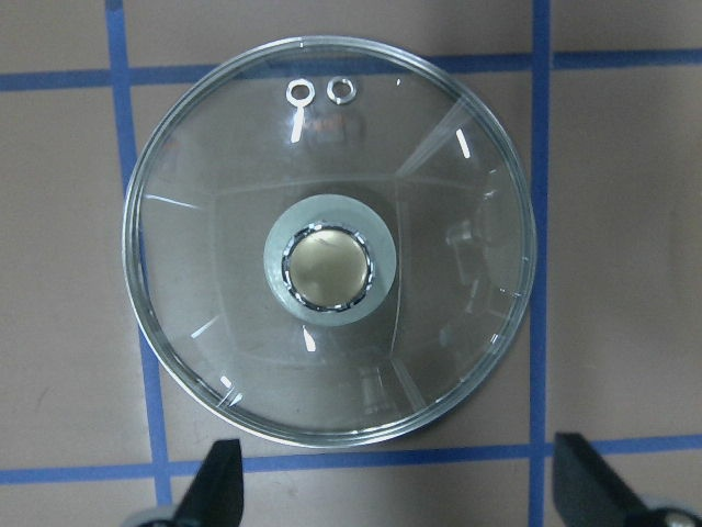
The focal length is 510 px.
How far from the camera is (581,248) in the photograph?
0.303m

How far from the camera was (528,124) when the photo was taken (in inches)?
11.50

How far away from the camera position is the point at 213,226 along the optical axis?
0.294 meters

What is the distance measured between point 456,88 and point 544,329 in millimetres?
153

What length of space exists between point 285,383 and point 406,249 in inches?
4.33

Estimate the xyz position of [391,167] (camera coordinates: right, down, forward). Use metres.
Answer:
(0.020, -0.055, 0.292)

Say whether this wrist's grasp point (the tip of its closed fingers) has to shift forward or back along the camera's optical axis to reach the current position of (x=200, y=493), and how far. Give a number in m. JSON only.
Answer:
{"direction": "back", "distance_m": 0.045}

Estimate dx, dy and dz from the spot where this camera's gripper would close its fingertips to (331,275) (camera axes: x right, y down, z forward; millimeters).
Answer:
(-23, -53, 78)

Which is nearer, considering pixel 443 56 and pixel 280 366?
pixel 443 56

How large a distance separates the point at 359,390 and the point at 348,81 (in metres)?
0.182

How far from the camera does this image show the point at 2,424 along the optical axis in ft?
1.021

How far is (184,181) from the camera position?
29.0 centimetres

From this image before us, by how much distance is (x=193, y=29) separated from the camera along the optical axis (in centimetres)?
28.1

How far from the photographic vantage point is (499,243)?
0.984 ft

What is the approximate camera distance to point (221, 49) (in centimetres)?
28.3

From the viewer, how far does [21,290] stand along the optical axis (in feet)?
0.983

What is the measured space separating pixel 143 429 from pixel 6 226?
145 millimetres

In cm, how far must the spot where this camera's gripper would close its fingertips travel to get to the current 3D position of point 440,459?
17.8

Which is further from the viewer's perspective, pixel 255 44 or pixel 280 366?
pixel 280 366

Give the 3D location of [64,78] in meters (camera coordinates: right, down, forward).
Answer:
(-0.163, -0.103, 0.283)

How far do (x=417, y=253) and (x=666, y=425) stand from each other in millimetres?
195

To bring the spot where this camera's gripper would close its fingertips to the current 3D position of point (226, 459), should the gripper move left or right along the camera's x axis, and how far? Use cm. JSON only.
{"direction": "left", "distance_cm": 4.5}

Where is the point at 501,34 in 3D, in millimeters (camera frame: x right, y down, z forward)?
(82, -128, 284)

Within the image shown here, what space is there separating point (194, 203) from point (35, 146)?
0.095 meters
